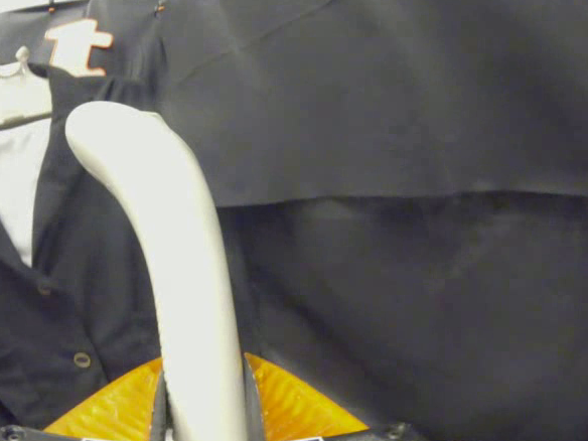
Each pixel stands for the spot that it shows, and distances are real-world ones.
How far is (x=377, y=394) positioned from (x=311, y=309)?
11.25 inches

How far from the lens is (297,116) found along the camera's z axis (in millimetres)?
542

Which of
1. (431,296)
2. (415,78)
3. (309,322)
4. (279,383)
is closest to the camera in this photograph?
(279,383)

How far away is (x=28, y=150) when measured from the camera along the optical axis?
293 millimetres

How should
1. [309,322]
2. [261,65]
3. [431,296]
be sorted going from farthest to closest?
[309,322], [261,65], [431,296]

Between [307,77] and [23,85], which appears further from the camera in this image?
[307,77]

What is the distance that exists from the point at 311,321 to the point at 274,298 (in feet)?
0.40

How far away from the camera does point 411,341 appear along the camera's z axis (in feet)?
1.69

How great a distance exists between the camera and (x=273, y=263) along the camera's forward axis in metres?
0.73

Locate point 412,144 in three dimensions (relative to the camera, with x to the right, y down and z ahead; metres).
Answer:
(0.165, -0.115, 0.407)

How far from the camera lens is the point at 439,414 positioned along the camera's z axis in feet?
1.60

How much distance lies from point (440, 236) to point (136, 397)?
441 mm

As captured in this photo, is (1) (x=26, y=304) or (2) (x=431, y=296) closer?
(1) (x=26, y=304)

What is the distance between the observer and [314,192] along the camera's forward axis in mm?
573

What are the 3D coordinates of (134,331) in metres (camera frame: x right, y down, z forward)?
(-0.207, 0.174, 0.372)

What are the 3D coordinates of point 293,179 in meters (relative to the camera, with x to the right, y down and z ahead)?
(0.001, -0.085, 0.591)

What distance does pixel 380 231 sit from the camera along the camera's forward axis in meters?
0.52

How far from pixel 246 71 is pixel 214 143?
216 mm

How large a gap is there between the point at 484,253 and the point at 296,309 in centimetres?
46.5

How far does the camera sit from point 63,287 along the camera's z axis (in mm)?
314

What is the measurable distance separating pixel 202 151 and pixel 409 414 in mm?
871

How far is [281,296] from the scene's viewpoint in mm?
749

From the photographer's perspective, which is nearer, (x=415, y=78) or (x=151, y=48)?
(x=415, y=78)
